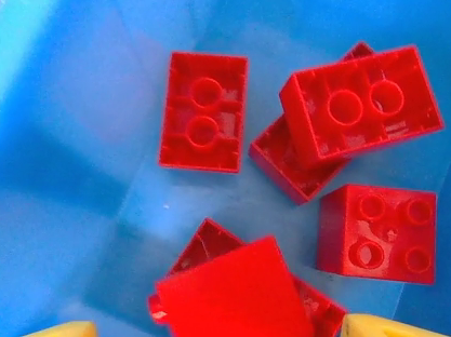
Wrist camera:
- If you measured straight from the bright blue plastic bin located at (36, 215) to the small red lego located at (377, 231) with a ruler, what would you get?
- Just about 11 centimeters.
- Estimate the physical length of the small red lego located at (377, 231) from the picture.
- Roughly 4 centimeters.
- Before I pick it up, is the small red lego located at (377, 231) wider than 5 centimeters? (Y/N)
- N.
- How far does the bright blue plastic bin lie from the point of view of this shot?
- Depth: 11 centimeters.
